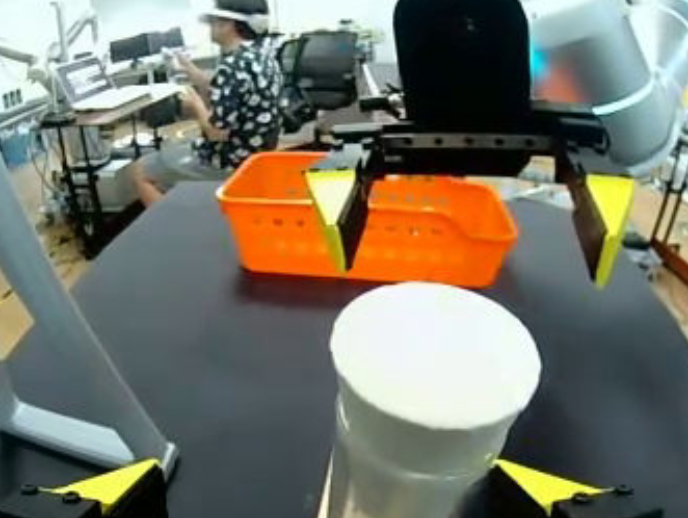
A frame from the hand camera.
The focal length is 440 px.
pixel <142, 57> camera depth: 481.9cm
larger camera distance pixel <219, 242> or pixel <657, 471>: pixel <219, 242>
camera depth of pixel <138, 444>: 22.7cm
camera range to pixel <605, 485>: 23.7cm
pixel <136, 456> ↔ pixel <138, 444> distance: 1.2cm
pixel <136, 456> camera range: 22.9cm
distance from pixel <605, 485> to pixel <466, 221>: 35.7cm
3D distance between pixel <142, 57> and pixel <219, 242>: 557.7cm
